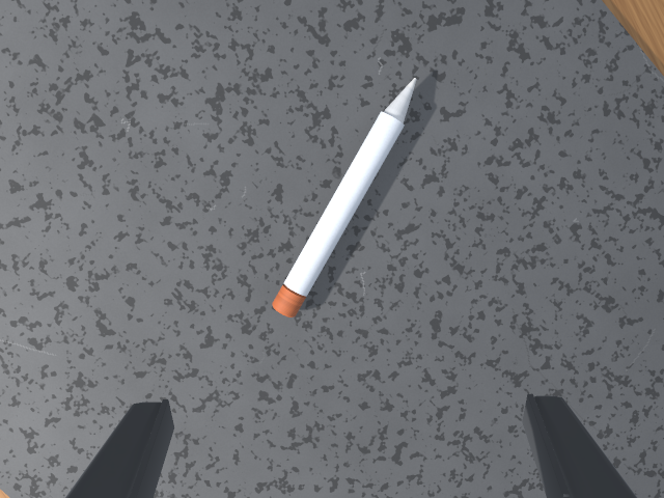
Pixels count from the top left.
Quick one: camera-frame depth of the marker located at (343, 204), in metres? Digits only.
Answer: 0.274
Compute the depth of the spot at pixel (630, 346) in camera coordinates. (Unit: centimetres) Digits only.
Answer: 29.5
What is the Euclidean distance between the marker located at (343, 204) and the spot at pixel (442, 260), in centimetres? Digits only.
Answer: 5.5
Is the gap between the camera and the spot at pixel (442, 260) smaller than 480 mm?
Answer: Yes.
